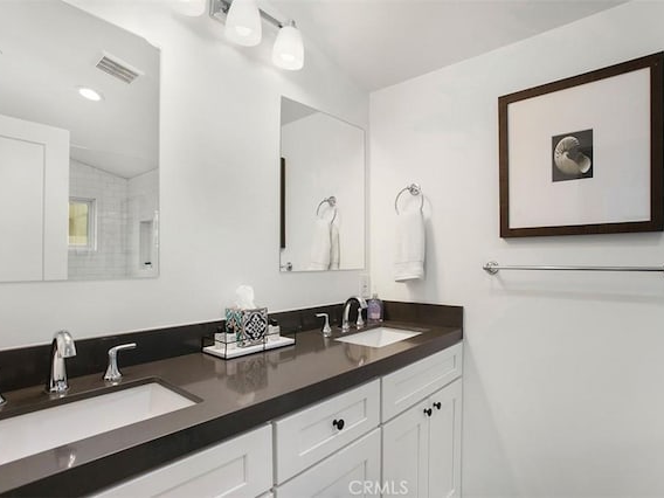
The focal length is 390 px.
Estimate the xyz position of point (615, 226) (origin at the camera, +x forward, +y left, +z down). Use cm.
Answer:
(139, -104, -8)

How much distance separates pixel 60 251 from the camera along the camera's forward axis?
1.08 meters

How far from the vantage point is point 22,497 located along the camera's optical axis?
58 cm

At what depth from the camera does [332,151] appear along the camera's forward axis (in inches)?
77.1

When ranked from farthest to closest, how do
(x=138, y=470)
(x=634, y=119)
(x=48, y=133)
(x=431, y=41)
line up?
(x=431, y=41), (x=634, y=119), (x=48, y=133), (x=138, y=470)

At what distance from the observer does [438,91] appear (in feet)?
6.21

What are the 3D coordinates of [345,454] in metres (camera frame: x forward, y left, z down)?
(1.12, -0.04, 0.59)

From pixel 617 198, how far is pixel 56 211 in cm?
183

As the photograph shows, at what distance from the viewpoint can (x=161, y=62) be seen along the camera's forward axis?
1296mm

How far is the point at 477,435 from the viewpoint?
175 cm

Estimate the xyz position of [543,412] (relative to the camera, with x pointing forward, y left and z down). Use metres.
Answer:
(1.58, -0.88, 0.68)

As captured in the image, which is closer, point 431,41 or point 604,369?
point 604,369

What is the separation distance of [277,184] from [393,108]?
833 millimetres

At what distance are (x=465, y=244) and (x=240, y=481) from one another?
1366mm

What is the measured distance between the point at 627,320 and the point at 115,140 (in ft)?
6.09

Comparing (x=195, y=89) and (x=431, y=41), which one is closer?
(x=195, y=89)

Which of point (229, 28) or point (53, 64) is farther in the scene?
point (229, 28)

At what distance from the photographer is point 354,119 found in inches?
81.7

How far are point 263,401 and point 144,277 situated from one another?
0.63 metres

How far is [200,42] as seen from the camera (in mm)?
1398

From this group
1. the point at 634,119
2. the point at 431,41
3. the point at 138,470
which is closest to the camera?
the point at 138,470

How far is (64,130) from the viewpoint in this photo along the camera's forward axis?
3.60 feet

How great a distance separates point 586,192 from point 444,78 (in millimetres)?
851
